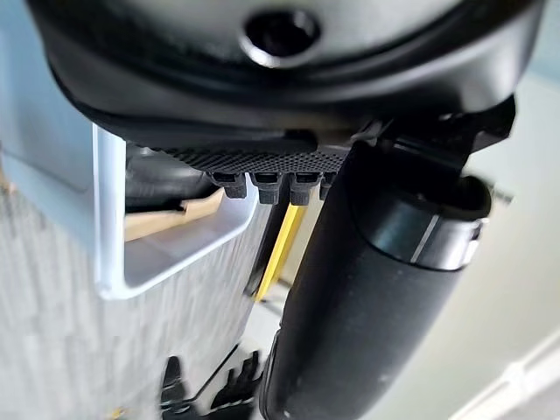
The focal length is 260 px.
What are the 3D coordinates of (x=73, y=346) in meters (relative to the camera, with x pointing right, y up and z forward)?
(-0.799, -0.455, 0.967)

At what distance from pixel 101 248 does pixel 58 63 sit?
38.6cm

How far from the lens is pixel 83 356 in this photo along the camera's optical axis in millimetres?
1035

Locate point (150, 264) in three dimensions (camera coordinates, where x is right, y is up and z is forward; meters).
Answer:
(-0.251, -0.077, 0.470)

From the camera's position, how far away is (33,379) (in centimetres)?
86.3

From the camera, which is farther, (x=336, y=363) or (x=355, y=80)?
(x=336, y=363)

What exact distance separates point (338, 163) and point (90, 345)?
1.347 metres

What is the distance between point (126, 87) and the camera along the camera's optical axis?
0.050 metres

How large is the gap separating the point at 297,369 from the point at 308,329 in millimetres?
16

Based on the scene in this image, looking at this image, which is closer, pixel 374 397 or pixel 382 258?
pixel 382 258

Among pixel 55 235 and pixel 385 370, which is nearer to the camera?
pixel 385 370

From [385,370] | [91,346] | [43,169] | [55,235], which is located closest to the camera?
[385,370]

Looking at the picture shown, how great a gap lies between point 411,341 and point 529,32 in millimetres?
64

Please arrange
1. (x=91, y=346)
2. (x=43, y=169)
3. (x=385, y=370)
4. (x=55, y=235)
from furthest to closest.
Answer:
1. (x=91, y=346)
2. (x=55, y=235)
3. (x=43, y=169)
4. (x=385, y=370)

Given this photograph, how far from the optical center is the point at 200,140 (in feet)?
0.207

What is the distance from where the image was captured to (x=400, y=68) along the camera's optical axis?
0.141ft

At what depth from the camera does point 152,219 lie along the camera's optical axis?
0.509 m

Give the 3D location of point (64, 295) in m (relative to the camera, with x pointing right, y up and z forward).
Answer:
(-0.723, -0.234, 0.840)

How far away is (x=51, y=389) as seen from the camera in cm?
95.3

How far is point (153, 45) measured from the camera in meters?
0.044

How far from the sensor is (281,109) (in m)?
0.052

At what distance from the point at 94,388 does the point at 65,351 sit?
0.385 m

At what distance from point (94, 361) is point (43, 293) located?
0.507 m
